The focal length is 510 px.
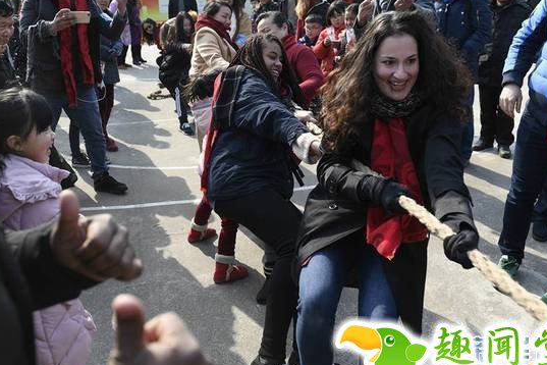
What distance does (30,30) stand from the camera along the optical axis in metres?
3.93

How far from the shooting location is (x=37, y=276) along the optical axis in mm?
1047

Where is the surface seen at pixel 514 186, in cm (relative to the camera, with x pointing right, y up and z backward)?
(142, -2, -307)

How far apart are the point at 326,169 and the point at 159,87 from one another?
7.11 meters

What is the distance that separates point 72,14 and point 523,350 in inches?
138

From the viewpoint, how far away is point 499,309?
9.60 ft

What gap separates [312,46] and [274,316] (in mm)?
4537

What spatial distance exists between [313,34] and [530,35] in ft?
11.1

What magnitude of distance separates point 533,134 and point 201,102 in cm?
223

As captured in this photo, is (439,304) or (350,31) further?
(350,31)

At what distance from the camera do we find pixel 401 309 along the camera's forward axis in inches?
79.3

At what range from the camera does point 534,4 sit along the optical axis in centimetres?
1469

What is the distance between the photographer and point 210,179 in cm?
272

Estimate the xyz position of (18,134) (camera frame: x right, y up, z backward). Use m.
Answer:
(-1.01, 0.19, -1.99)

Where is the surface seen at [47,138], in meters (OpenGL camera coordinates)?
(-0.94, 0.18, -2.09)

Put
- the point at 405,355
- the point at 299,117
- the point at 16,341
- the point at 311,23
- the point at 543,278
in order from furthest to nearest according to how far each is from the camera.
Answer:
1. the point at 311,23
2. the point at 543,278
3. the point at 299,117
4. the point at 405,355
5. the point at 16,341

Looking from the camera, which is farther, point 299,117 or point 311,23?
point 311,23

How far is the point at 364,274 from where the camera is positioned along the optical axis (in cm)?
209

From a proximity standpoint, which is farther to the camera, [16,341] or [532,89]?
[532,89]

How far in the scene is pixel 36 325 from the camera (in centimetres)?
172

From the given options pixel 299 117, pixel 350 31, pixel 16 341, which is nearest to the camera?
pixel 16 341

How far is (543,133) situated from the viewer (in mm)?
2846

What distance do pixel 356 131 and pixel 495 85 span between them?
150 inches
